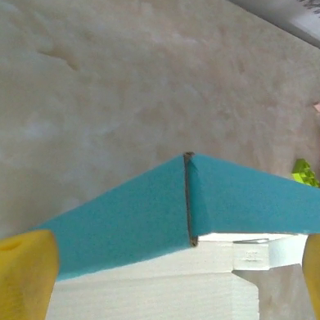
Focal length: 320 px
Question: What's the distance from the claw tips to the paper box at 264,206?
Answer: roughly 4.2cm

